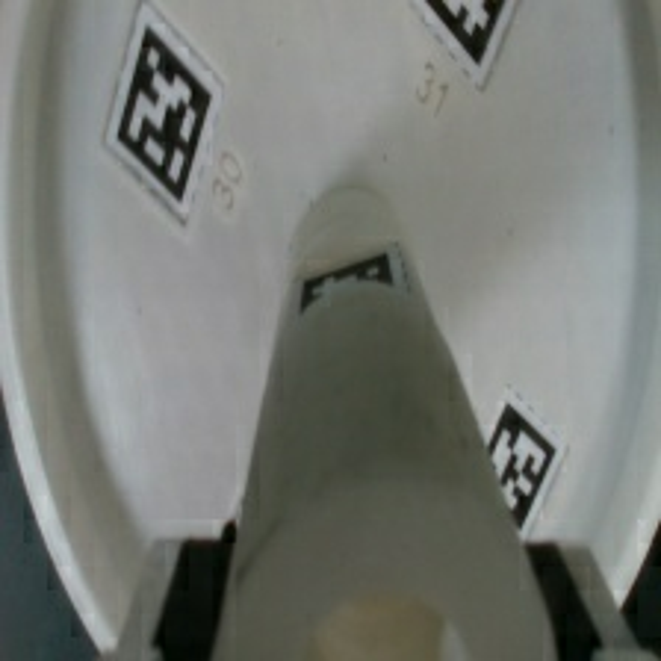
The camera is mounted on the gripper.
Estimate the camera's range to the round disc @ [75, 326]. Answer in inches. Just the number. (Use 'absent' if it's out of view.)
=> 6
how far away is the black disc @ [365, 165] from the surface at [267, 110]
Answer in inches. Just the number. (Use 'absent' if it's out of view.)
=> absent
